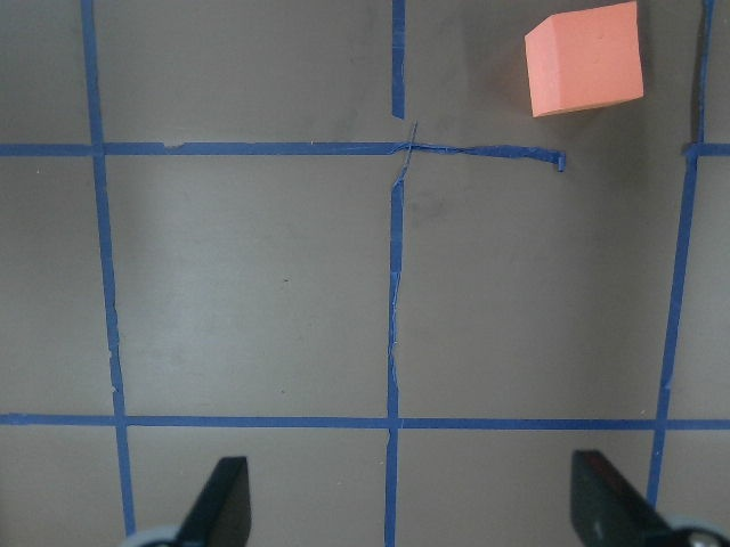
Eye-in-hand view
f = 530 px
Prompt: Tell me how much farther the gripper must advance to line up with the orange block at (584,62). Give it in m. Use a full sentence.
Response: Along the tool axis, the orange block at (584,62) sits beyond the tool tip by 0.217 m.

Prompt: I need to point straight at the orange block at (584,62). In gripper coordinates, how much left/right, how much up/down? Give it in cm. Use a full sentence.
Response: The gripper should go 13.2 cm to the right and 18.0 cm up.

